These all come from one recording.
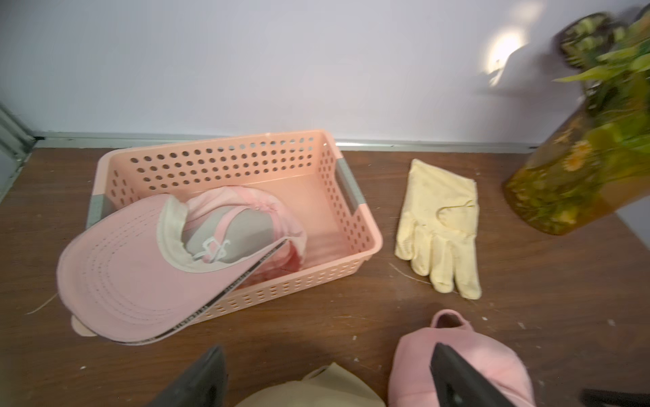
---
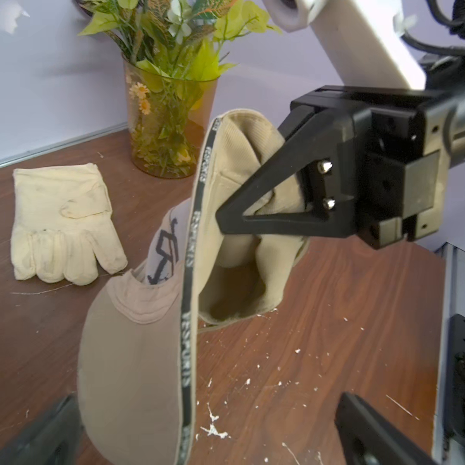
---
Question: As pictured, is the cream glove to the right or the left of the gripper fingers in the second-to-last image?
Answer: right

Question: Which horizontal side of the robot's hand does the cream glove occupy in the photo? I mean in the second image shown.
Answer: left

